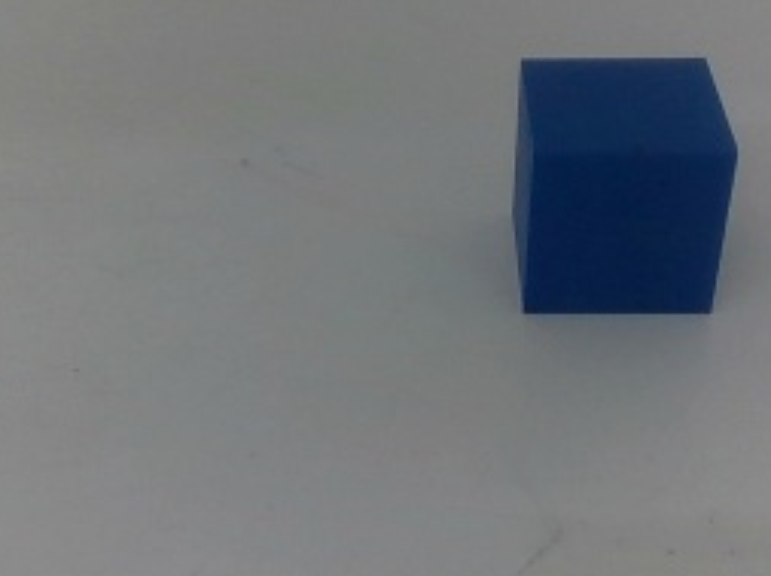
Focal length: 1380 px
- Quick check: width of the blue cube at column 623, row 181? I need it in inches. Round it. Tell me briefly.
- The physical width of the blue cube at column 623, row 181 comes out to 2 in.
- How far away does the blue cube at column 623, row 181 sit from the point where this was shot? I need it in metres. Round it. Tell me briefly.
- The range from the camera to the blue cube at column 623, row 181 is 0.35 m.
